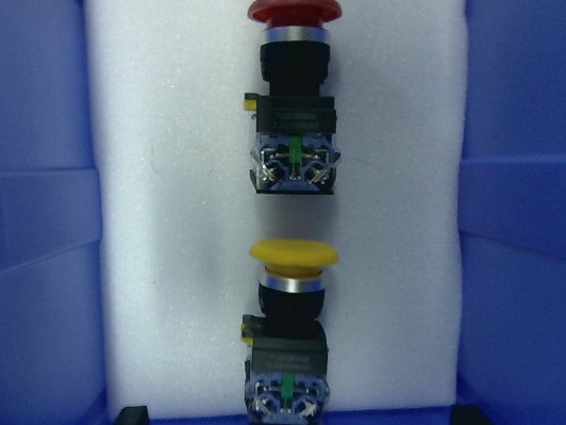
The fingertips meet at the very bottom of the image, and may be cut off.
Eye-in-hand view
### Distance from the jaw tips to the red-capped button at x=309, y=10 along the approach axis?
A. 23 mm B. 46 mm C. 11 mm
B.

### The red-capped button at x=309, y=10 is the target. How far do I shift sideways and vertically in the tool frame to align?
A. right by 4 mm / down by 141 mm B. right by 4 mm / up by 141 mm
B.

